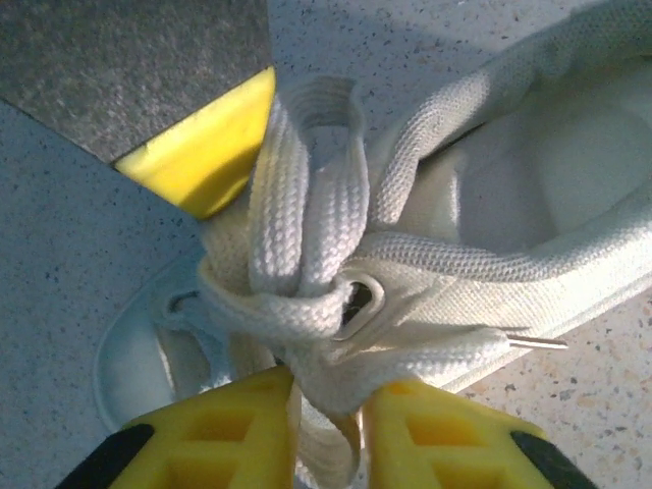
closer one? the spot at pixel <351, 281> / the spot at pixel <166, 328>

spot at pixel <351, 281>

How much more remote from the camera is the spot at pixel <479, 158> than the spot at pixel <237, 210>, in millimetres? Number only.

38

I'm trying to figure out if the spot at pixel <248, 419> or the spot at pixel <449, 119> is closer to the camera. Which?

spot at pixel <248, 419>

What's the distance to the spot at pixel <546, 321> from the camera position, in millimetres? Number only.

96

